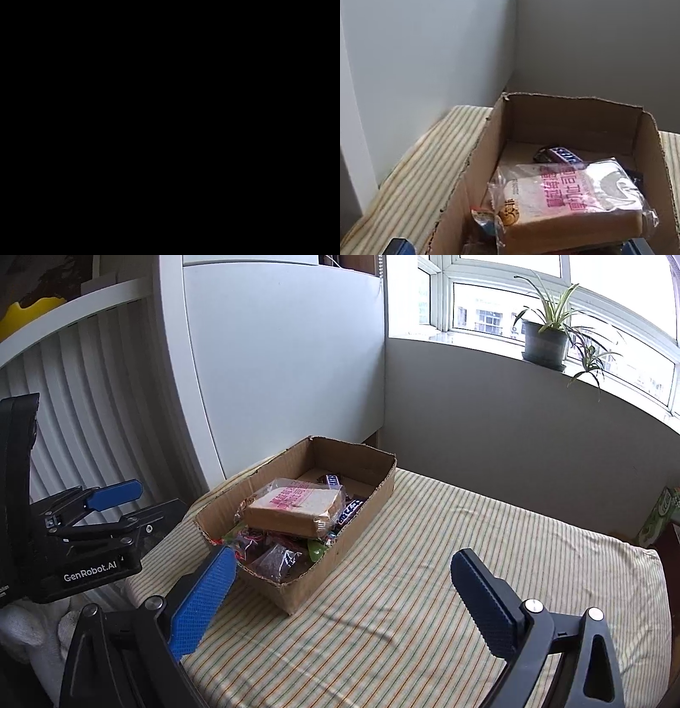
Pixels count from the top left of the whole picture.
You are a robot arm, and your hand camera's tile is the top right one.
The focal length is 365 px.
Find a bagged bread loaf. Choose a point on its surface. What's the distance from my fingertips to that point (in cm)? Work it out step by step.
Where the fingertips would meet: at (518, 243), depth ≈ 13.1 cm
Bagged bread loaf: at (567, 211), depth ≈ 25.5 cm
Forward = object depth - fingertip depth = 25.5 - 13.1 = 12.4 cm
Right of the fingertips ≈ 3.4 cm
Down from the fingertips ≈ 1.0 cm
Straight-line distance = √(forward² + right² + down²) = √(12.4² + 3.4² + 1.0²) = 12.9 cm
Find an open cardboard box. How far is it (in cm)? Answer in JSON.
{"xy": [667, 205], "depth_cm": 27.2}
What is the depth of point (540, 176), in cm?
29.6
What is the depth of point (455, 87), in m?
0.524
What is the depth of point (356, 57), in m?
0.272
